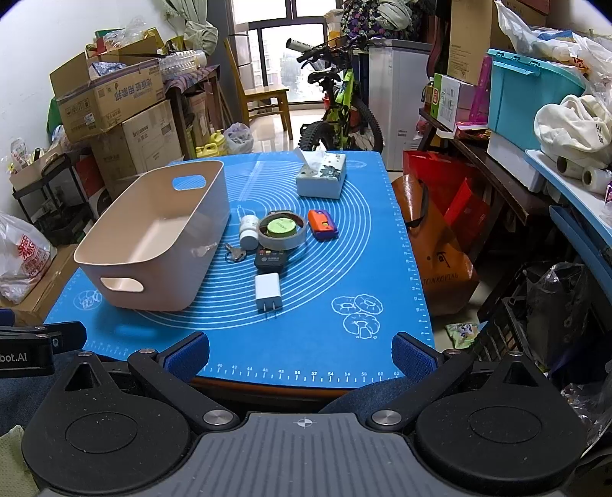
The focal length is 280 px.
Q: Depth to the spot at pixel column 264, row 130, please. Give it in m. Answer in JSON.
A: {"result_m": 2.464}
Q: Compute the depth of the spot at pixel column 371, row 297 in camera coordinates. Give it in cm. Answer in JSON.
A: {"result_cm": 40.0}
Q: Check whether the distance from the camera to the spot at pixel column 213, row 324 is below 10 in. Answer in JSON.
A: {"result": false}
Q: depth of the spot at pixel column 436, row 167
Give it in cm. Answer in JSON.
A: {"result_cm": 106.1}
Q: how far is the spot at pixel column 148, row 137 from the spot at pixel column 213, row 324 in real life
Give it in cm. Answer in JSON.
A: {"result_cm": 112.1}
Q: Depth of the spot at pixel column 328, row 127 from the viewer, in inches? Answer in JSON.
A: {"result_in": 39.2}
